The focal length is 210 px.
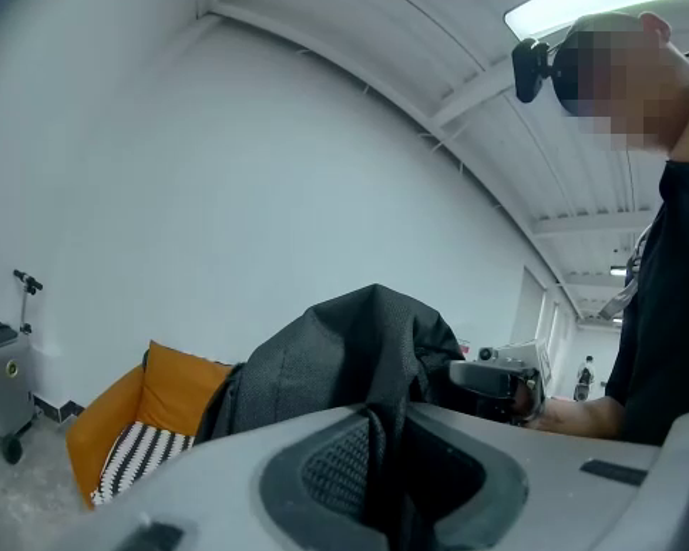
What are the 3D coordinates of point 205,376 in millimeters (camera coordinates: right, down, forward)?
(-659, 445, 875)

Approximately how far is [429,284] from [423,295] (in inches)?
4.22

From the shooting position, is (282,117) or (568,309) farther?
(568,309)

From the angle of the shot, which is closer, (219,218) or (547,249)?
(219,218)

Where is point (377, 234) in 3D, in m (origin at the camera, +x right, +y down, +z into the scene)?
(0.218, -0.279, 1.420)

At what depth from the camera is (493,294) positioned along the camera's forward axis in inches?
75.14

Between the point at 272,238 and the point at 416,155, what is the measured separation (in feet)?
4.164

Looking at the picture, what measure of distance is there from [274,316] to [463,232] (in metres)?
1.673

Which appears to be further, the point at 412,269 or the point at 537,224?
the point at 537,224

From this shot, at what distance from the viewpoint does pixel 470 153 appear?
155.1cm

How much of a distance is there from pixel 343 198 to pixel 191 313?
1.069 meters

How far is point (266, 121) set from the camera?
3.857ft

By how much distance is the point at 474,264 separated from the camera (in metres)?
1.793

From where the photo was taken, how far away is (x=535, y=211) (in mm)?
1857

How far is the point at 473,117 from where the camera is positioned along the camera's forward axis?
4.323ft

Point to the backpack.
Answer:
(330, 365)

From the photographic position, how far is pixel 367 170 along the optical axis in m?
1.405

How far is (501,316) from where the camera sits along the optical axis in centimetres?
197.0
